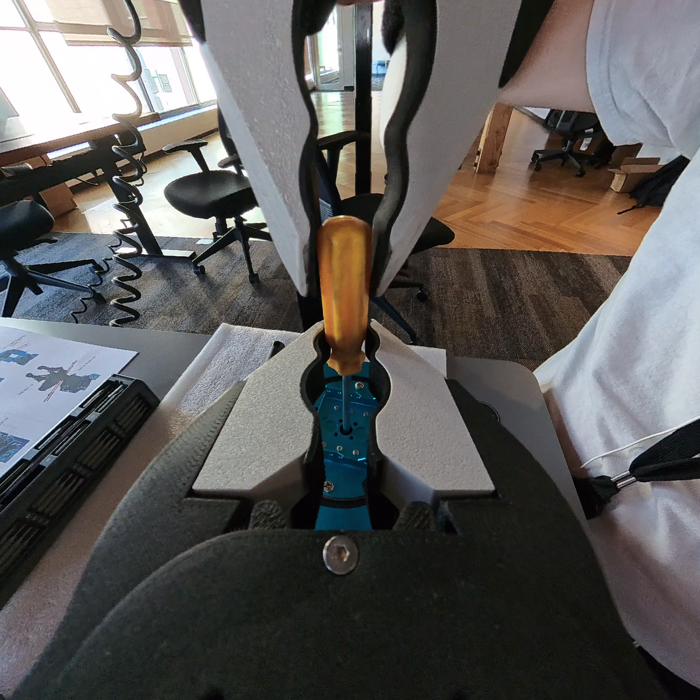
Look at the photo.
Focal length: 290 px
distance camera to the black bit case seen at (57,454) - 22.4 centimetres
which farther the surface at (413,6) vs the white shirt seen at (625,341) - the white shirt seen at (625,341)
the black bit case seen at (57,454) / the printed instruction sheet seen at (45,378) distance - 16.2 centimetres
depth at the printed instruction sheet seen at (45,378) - 32.7 centimetres
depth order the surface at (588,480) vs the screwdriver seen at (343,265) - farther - the surface at (588,480)
